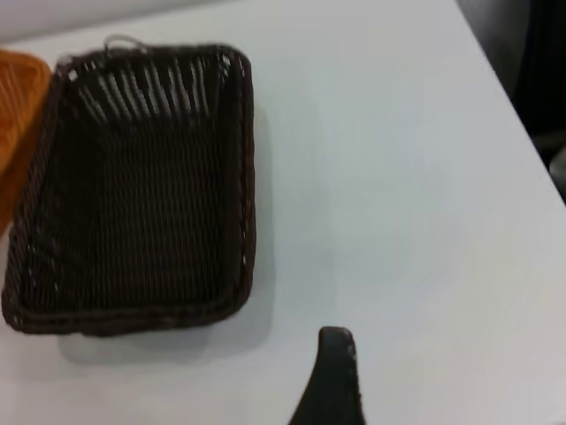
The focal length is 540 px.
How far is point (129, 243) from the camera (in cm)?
54.7
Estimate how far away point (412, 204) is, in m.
0.545
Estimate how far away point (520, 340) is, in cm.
46.5
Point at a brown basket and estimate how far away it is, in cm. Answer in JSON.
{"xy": [133, 236], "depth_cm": 55.1}
